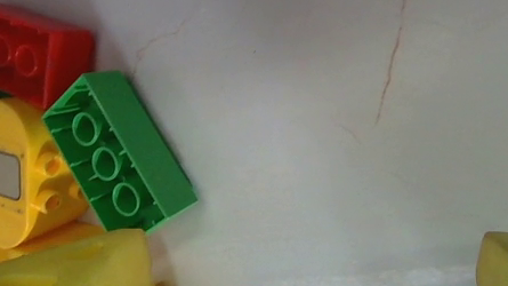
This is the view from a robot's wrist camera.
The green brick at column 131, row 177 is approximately 3.7 centimetres in width.
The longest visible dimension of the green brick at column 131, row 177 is 6.3 centimetres.
